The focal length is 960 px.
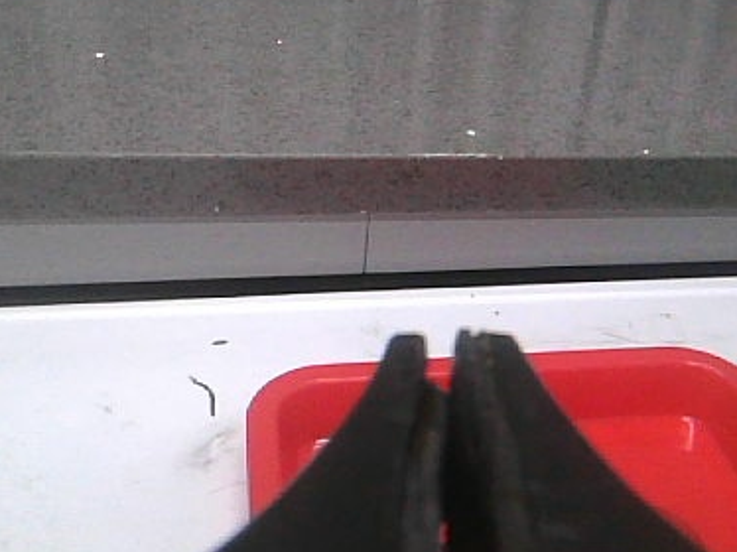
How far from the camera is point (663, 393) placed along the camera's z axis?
51.4cm

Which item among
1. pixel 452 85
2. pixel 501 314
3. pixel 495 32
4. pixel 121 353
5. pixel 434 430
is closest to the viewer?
pixel 434 430

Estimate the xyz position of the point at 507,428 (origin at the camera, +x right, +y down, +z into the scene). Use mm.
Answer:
(14, 15, 97)

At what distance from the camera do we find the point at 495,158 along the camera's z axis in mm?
572

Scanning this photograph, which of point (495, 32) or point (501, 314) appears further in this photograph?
point (495, 32)

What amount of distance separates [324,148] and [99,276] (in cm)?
15.4

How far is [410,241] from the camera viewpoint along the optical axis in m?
0.609

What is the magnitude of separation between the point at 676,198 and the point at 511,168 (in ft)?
0.380

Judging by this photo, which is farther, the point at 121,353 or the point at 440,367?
the point at 121,353

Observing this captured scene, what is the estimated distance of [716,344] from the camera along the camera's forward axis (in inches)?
23.07

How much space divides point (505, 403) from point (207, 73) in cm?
58.7

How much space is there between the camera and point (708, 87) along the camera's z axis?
69.7cm

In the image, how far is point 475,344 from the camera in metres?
0.117

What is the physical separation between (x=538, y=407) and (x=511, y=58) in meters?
0.656

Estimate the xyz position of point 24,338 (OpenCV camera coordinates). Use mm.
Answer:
(-188, 33, 563)

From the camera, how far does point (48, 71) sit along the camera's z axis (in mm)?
641

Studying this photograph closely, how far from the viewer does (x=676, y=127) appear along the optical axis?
62.6cm

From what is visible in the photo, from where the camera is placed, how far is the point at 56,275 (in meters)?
0.590

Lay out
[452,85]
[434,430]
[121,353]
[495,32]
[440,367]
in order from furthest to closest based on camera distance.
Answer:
[495,32] > [452,85] > [121,353] > [440,367] > [434,430]

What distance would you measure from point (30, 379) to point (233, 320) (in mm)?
112

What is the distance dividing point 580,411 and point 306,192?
200 mm

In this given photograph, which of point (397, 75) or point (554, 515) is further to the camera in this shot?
point (397, 75)

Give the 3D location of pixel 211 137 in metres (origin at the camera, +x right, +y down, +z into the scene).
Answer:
(-0.091, -0.082, 0.571)
